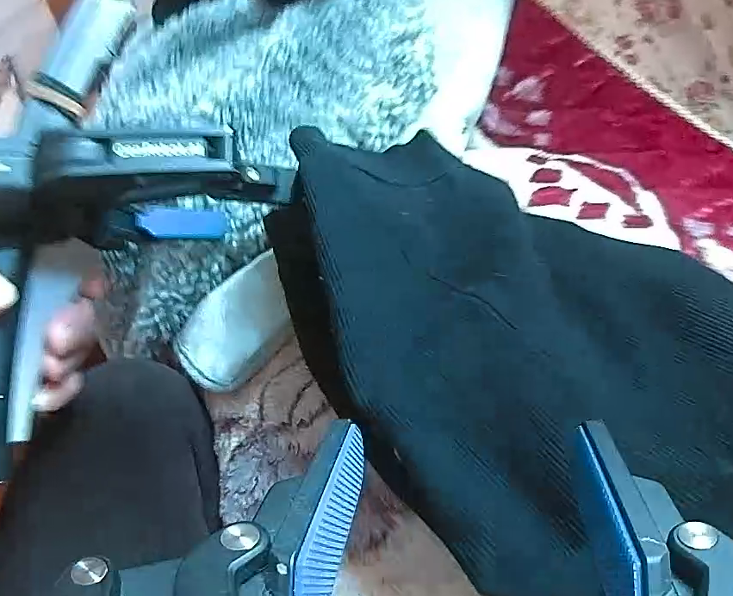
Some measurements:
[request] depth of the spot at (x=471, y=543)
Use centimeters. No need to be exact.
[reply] Around 16 centimeters.
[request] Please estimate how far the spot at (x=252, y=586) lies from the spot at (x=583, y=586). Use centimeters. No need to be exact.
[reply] About 12 centimeters, straight-line.
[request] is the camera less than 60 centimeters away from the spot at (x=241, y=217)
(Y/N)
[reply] Y.
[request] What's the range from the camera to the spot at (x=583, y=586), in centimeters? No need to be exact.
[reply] Approximately 14 centimeters.
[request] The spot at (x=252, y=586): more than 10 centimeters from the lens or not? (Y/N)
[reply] N.
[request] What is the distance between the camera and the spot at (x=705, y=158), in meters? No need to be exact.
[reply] Depth: 0.30 meters.
